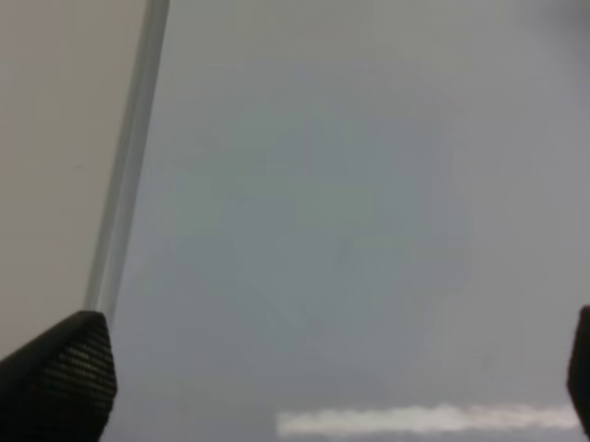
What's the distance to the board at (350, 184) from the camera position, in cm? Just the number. 30.5
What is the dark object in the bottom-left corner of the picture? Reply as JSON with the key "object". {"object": "black ribbed gripper finger"}
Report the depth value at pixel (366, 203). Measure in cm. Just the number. 29.9
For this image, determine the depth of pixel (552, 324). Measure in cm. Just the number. 26.7
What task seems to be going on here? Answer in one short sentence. The task isn't clear, as the view shows only a mostly blank, pale surface.
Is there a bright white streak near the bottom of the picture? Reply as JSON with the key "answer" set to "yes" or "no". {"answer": "yes"}
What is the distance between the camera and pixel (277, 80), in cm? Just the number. 33.6
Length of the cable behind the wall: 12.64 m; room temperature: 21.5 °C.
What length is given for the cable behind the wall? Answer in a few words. 12.64 m
